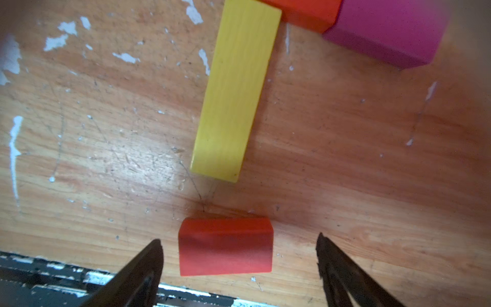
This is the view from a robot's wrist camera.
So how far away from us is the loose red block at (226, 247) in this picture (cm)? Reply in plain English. That's 11.0 centimetres.
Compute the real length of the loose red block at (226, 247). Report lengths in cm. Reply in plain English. About 6.0 centimetres, I think.
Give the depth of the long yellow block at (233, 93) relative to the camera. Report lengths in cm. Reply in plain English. Roughly 9.2 centimetres from the viewpoint.
